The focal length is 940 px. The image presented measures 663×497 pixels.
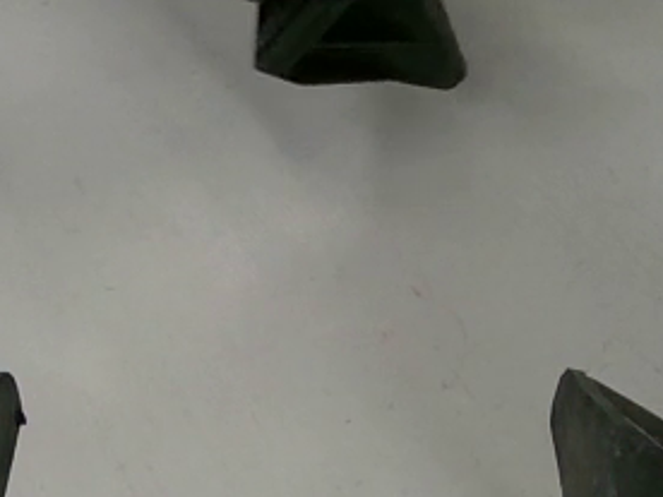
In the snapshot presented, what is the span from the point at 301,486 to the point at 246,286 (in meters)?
0.089

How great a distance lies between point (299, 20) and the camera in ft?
0.998

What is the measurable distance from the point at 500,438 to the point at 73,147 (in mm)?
246

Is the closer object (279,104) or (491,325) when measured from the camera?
(491,325)

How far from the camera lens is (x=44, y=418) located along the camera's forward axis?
14.96 inches

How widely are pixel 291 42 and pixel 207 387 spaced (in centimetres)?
13.9

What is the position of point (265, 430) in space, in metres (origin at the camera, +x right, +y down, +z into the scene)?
(-0.025, 0.069, 0.354)

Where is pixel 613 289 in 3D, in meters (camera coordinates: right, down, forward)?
(0.104, 0.015, 0.348)

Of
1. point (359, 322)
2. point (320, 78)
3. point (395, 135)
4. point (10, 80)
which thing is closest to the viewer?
point (320, 78)

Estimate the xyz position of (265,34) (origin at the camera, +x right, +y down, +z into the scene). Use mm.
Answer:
(-23, -73, 324)

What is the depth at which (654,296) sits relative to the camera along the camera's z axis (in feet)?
1.123

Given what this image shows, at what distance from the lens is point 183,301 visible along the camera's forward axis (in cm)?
39.1

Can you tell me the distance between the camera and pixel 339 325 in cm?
36.8

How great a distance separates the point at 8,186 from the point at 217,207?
0.364 feet

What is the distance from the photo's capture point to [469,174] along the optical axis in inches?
15.25

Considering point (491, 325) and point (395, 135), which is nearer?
point (491, 325)

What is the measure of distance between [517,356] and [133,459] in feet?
0.499

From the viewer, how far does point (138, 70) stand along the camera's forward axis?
462 mm

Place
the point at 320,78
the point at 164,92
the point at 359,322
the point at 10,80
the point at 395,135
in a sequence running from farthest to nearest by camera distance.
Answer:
the point at 10,80 > the point at 164,92 > the point at 395,135 > the point at 359,322 > the point at 320,78

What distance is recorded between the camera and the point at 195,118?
0.438 m

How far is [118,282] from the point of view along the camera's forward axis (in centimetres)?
40.4

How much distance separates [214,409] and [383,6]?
0.534 feet

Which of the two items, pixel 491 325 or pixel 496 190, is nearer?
pixel 491 325
